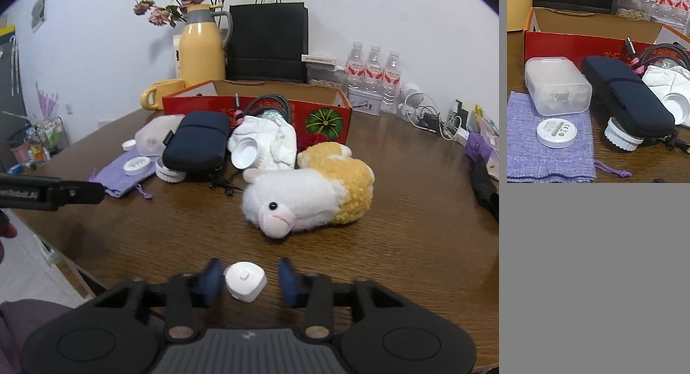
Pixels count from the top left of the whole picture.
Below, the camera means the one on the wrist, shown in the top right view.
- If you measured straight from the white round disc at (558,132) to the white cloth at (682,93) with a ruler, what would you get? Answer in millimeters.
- about 184 mm
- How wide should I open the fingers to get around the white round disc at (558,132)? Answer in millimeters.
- about 40 mm
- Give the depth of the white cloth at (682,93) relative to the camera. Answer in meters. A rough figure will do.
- about 0.31 m
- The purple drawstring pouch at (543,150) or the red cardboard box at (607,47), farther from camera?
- the red cardboard box
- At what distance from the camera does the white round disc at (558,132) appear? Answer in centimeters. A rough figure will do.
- about 24 cm
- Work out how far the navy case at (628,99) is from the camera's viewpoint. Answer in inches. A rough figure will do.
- about 10 in
